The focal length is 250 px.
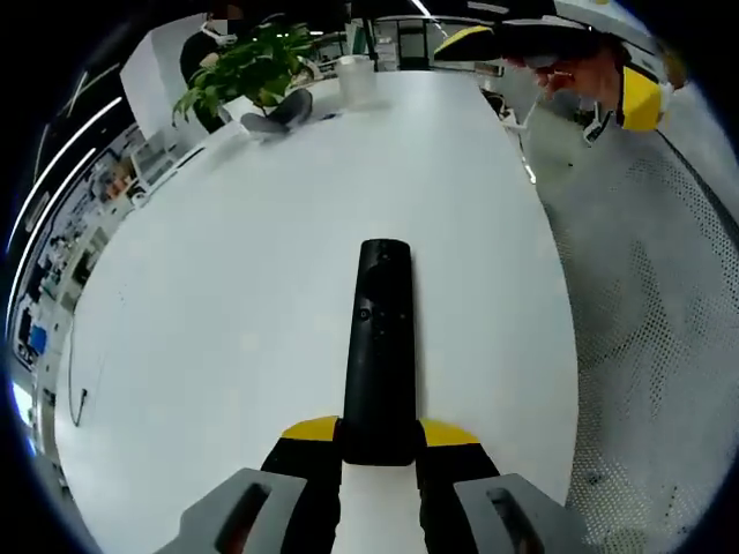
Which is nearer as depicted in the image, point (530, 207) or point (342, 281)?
point (342, 281)

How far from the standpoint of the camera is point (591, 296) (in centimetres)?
15.0

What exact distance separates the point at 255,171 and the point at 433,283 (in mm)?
349

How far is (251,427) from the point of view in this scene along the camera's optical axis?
0.131 metres

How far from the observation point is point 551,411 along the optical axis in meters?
0.115

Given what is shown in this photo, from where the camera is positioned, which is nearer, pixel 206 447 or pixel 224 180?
pixel 206 447

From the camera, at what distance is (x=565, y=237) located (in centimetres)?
18.4

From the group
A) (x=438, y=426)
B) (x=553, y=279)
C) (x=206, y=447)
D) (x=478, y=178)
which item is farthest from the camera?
(x=478, y=178)

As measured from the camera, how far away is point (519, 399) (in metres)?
0.123

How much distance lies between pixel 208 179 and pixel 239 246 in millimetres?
310

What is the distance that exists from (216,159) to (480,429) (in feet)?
2.297

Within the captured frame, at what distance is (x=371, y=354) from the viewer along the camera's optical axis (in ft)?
0.397

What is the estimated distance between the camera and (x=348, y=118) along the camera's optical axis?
15.89 inches

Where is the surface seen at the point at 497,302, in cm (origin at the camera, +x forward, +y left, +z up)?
(15.9, -8.1, -0.4)

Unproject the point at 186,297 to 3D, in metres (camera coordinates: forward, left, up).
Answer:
(0.200, 0.209, 0.001)

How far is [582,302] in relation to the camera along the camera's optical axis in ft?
0.511

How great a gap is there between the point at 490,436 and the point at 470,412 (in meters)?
0.020

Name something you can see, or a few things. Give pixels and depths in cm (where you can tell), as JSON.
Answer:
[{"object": "remote", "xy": [378, 346], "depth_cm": 12.2}, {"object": "plant", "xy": [248, 69]}]
